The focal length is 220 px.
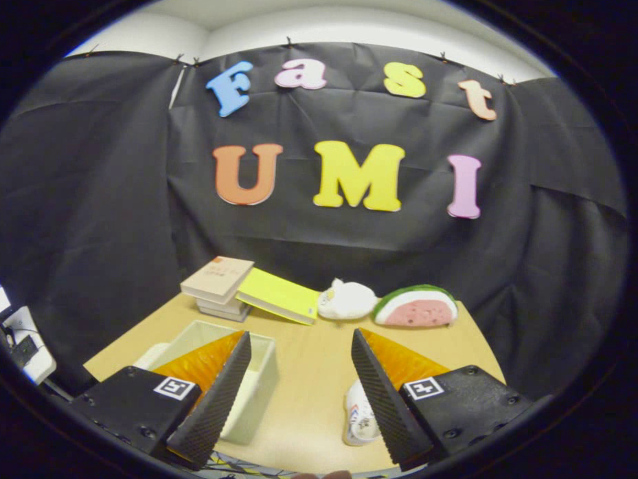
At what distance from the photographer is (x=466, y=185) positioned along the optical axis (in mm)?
753

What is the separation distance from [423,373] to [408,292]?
60.3 centimetres

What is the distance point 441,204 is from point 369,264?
41.8cm

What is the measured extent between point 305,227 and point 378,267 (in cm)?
35.2

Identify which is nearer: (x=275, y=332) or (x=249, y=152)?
(x=275, y=332)

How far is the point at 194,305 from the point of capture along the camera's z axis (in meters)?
0.655

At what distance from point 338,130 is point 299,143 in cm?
16.6

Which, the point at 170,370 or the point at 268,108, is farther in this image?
the point at 268,108

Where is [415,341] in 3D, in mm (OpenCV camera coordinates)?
(290, 341, 544)

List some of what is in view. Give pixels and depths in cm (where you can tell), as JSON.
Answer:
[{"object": "storage box", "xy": [249, 381]}, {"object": "yellow notebook", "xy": [278, 297], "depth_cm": 64.9}, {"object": "counter", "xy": [311, 374], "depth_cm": 43.6}, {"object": "white plush toy", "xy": [347, 300], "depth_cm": 65.7}, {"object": "black cloth wall", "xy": [84, 196]}, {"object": "watermelon-slice cushion", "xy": [415, 307], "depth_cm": 60.7}]

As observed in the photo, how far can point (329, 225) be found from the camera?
87.3cm

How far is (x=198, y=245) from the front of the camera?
976 mm

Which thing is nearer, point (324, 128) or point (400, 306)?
point (400, 306)

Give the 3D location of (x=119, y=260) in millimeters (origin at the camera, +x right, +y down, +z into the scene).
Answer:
(-877, 102, 674)

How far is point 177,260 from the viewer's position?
1.006 metres

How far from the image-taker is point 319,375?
1.423 feet

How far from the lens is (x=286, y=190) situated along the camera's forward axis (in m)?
0.861

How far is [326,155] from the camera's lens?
2.642ft
